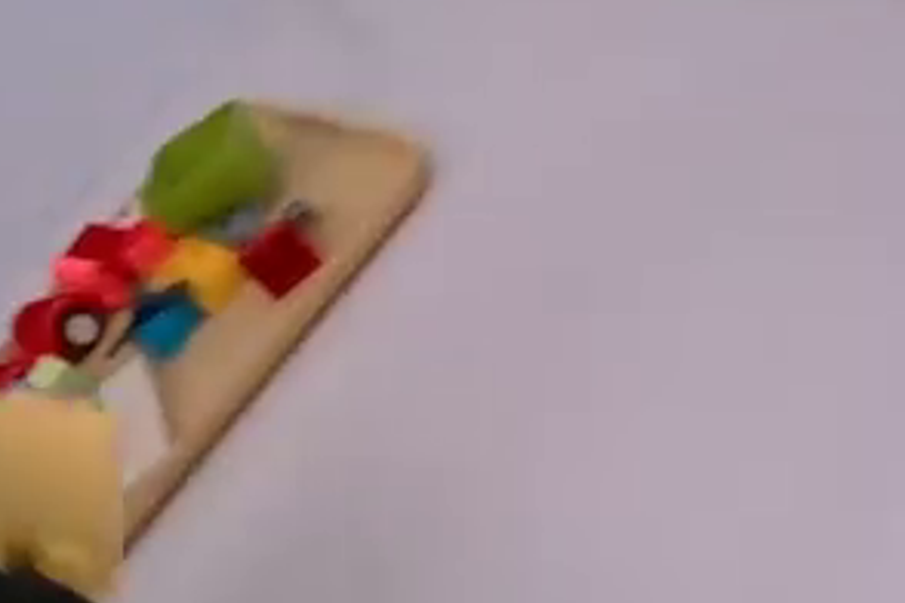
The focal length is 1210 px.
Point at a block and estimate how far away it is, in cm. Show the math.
Position in the image: (213, 167)
Edges: (144, 210), (264, 140)
Size in pixels = sqrt((264 - 144)^2 + (210 - 140)^2) = 139 px
True size: about 7.6 cm
Depth = focal length * true size / size in pixels = 1210 * 7.6 / 139 = 66.2 cm
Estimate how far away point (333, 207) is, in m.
0.63
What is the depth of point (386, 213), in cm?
58.5
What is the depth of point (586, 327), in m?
0.46
